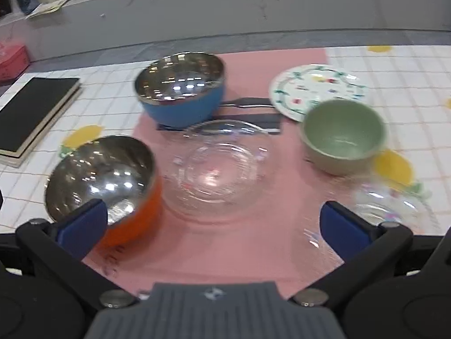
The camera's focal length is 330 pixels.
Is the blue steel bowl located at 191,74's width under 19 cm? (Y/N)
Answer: Y
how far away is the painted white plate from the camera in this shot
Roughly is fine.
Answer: around 48 cm
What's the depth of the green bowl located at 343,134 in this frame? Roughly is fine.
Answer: around 38 cm
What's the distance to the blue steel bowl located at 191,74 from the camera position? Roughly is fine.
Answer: around 47 cm
